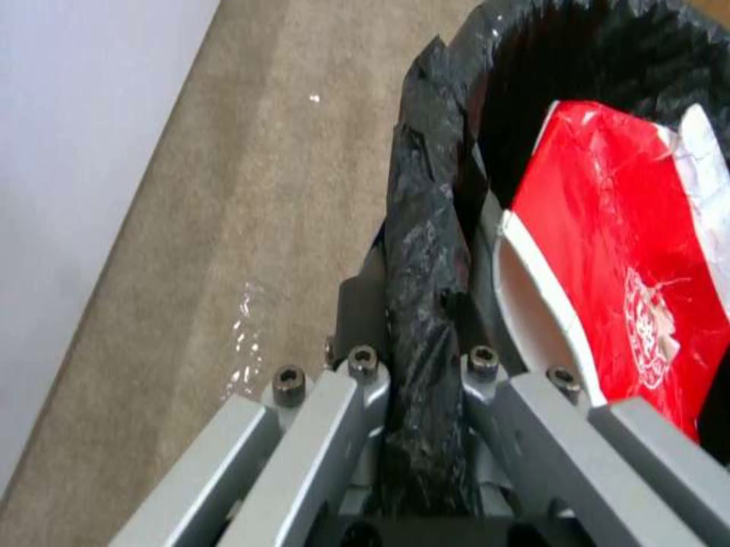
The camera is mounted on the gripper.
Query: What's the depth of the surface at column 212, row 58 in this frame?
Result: Roughly 73.4 centimeters
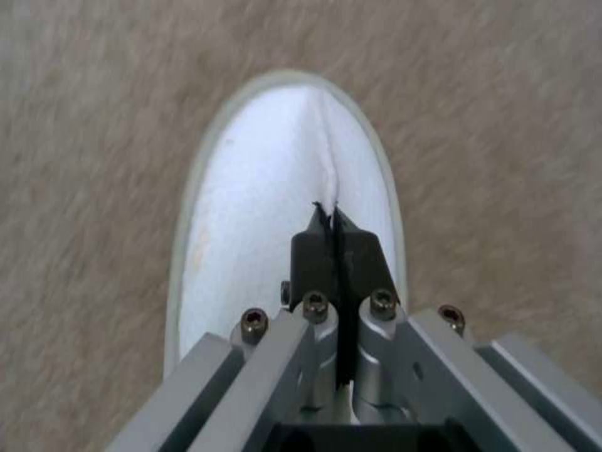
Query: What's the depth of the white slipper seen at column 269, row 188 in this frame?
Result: Roughly 15.7 centimeters
